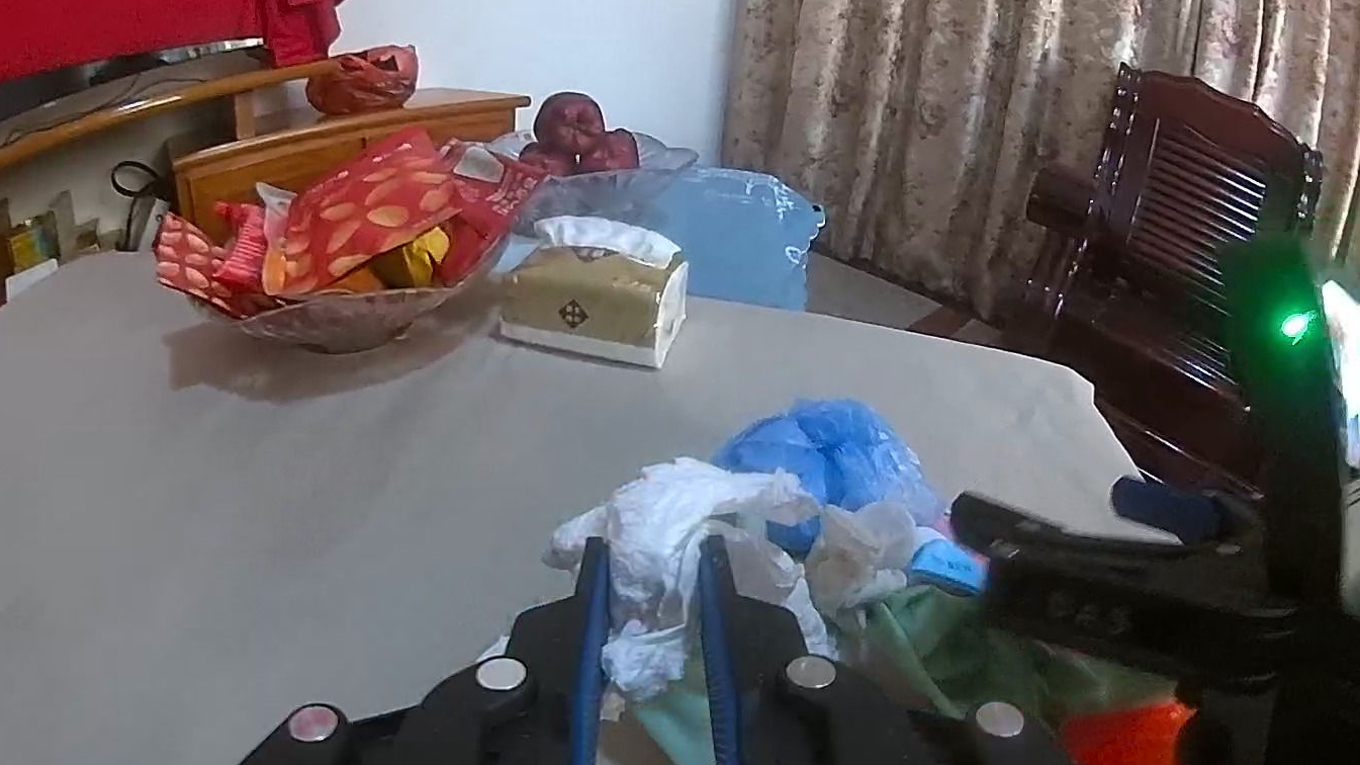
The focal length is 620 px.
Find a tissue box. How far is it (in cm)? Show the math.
Pixel: (581, 302)
Edges: (589, 355), (599, 249)
Apparent size = √((599 − 589)² + (355 − 249)²) = 106 px
Real size ≈ 7.3 cm
Depth = focal length × real size / apparent size = 620 × 7.3 / 106 = 42.7 cm
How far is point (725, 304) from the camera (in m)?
0.522
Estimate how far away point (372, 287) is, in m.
0.413
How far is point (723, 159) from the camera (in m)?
2.527
